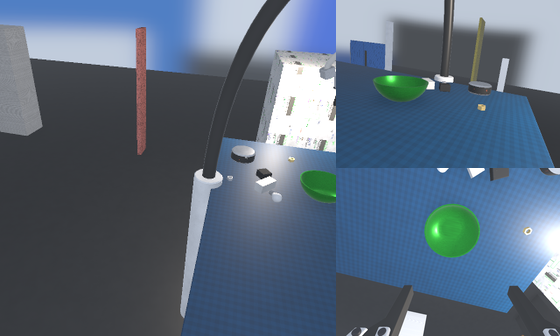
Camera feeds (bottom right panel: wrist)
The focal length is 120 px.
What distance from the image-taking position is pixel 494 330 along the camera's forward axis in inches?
66.95

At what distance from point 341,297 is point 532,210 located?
196.8 centimetres

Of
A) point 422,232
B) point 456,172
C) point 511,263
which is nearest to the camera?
point 456,172

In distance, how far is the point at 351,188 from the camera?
314 mm

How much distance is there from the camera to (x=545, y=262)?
1.335 feet

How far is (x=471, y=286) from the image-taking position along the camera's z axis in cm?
45.7

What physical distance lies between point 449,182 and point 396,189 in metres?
0.138

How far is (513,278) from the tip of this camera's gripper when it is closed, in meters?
0.400

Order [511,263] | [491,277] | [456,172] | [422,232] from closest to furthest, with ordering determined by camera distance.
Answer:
[456,172]
[422,232]
[511,263]
[491,277]

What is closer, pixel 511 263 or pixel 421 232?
pixel 421 232

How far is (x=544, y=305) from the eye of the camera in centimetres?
126.4

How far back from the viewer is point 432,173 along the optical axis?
0.973ft

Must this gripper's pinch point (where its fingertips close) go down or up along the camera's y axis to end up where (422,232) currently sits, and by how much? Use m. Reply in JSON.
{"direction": "up", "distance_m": 0.093}

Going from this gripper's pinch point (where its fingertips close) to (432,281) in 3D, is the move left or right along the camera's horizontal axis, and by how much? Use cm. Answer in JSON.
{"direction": "left", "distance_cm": 6.9}

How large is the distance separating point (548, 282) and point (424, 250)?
123.2cm

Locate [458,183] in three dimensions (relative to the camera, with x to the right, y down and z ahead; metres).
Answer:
(0.028, -0.172, 0.306)

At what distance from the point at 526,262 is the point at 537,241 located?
0.075m

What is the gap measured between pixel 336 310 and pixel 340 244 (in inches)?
69.14

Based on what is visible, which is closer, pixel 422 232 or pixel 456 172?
pixel 456 172

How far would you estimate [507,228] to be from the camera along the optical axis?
35.5cm

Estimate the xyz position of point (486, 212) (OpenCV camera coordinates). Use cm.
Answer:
(10.7, -11.0, 33.6)

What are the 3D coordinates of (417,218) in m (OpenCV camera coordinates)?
(-0.086, -0.096, 0.345)

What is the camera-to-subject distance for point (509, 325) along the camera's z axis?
64.49 inches

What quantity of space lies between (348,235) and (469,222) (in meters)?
0.365

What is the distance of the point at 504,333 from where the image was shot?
172.7 centimetres

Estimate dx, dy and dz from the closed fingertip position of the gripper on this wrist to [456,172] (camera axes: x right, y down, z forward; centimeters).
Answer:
(0.8, -22.8, 18.3)
